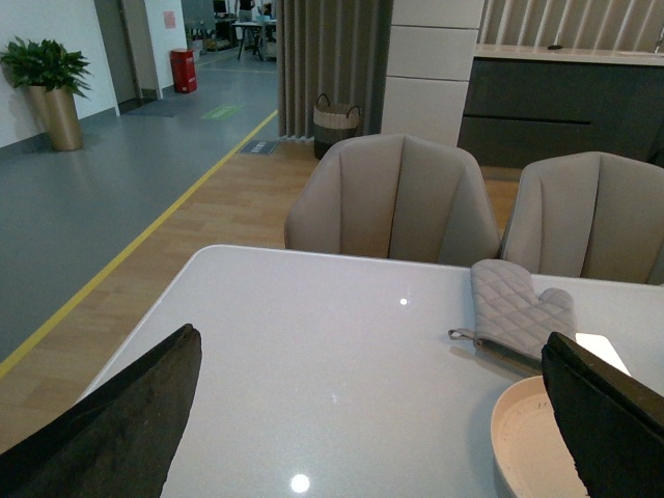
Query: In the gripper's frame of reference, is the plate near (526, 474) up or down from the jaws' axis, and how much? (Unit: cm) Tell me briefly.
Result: Moving 34.5 centimetres down aligns it.
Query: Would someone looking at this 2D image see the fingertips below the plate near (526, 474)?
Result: No.
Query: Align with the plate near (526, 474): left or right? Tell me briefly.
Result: From what I can see, right.
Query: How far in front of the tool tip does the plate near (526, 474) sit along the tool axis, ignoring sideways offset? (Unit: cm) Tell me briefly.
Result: 17.9 centimetres or so.
